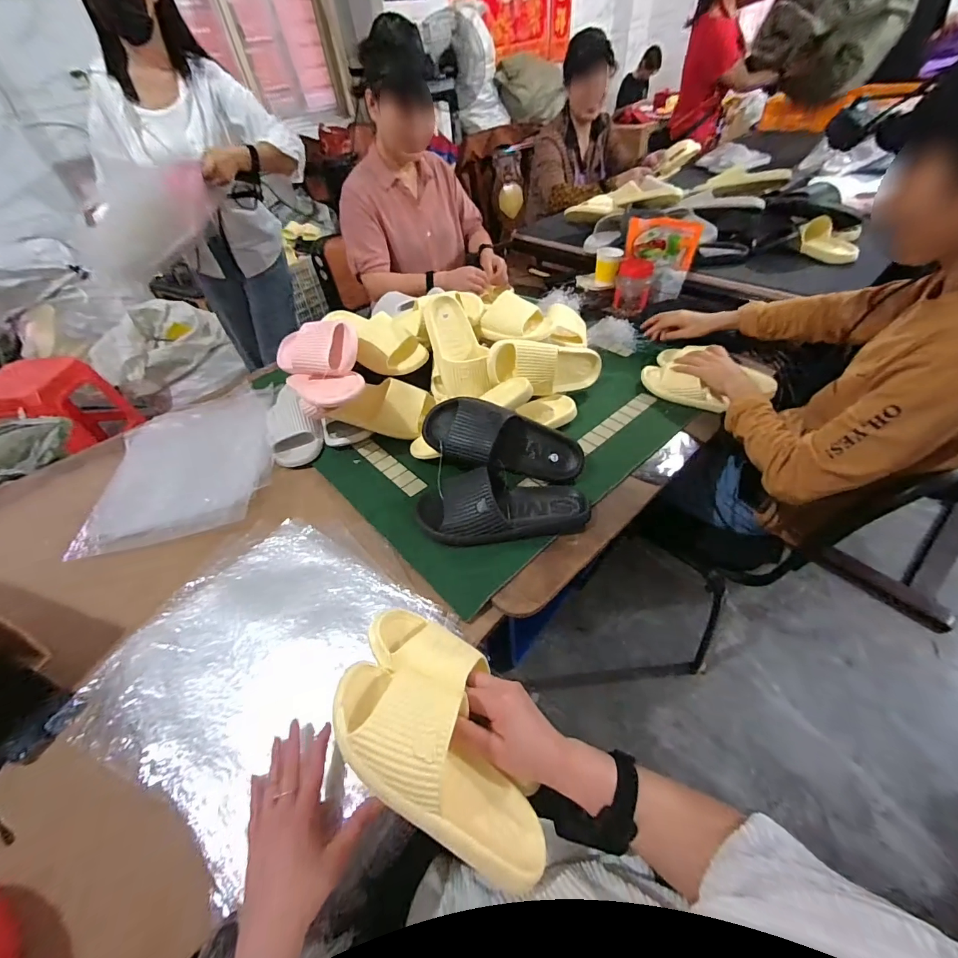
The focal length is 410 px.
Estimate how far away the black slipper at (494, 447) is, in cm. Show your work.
Edges: (423, 422), (585, 456)
Actual size across the view ≈ 28.7 cm
Size in pixels = √((585 - 423)² + (456 - 422)²) = 166 px
Depth = focal length · actual size / size in pixels = 410 · 28.7 / 166 = 70.9 cm
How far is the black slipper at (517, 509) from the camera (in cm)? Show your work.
Edges: (416, 516), (584, 495)
Actual size across the view ≈ 27.2 cm
Size in pixels = √((584 - 416)² + (516 - 495)²) = 169 px
Depth = focal length · actual size / size in pixels = 410 · 27.2 / 169 = 66.0 cm
